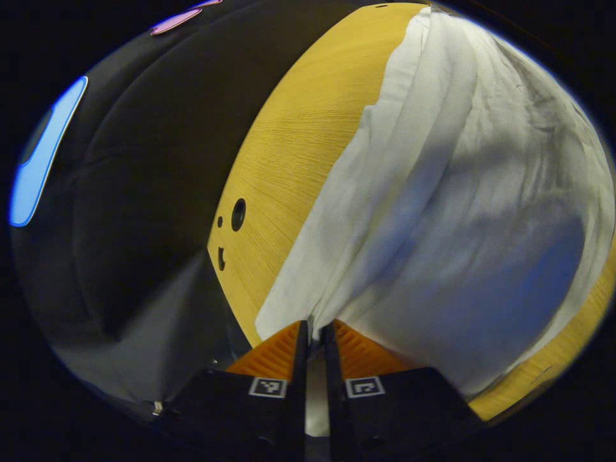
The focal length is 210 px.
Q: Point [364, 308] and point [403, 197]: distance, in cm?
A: 8.0cm.
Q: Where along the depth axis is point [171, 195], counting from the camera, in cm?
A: 31.8cm.
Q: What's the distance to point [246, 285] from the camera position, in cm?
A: 25.6cm.
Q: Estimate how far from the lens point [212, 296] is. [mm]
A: 437mm.
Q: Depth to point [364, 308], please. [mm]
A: 118mm.
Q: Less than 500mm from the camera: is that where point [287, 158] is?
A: Yes.
